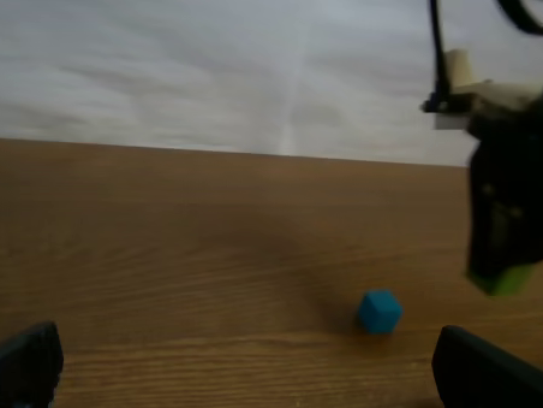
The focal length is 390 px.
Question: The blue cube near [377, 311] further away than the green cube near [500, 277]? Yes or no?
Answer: yes

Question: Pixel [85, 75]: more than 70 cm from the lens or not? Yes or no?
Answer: no

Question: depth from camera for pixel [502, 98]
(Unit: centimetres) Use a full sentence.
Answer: Pixel [502, 98] lies at roughly 23.8 cm from the camera.

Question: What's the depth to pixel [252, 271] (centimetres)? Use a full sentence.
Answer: From where the picture was taken, pixel [252, 271] is about 39.9 cm away.

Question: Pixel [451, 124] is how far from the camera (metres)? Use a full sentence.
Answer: The depth of pixel [451, 124] is 0.272 m.

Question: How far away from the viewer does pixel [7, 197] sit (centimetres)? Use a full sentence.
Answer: The camera is separated from pixel [7, 197] by 41.8 cm.

